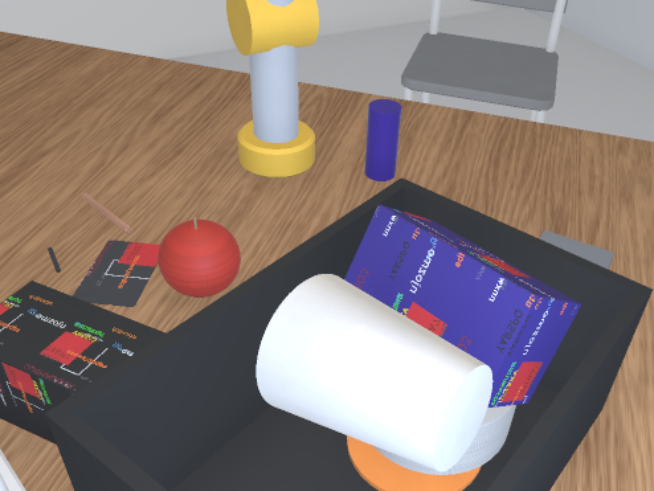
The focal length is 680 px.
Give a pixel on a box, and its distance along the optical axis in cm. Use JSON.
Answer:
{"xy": [465, 298], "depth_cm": 39.0}

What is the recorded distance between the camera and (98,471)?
1.085 ft

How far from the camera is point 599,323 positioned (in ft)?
1.49

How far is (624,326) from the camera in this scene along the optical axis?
15.62 inches

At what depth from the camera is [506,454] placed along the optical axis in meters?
0.46

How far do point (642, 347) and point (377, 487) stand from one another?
0.27 metres

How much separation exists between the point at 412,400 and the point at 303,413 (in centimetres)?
7.3

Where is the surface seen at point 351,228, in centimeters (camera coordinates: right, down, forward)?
(1.8, -1.2, 48.1)

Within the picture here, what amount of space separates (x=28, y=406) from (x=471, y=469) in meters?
0.29

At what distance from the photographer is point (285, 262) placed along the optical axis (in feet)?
1.44

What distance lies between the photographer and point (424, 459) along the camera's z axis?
33.5cm

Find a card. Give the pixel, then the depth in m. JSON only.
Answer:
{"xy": [119, 274], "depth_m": 0.614}

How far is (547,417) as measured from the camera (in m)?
0.34

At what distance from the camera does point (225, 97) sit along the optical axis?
90.5 centimetres

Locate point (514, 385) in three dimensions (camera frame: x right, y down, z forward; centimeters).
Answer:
(11.1, 8.3, 39.5)

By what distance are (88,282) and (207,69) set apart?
0.46 metres

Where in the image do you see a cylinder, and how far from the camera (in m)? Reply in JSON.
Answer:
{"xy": [381, 139], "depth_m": 0.720}
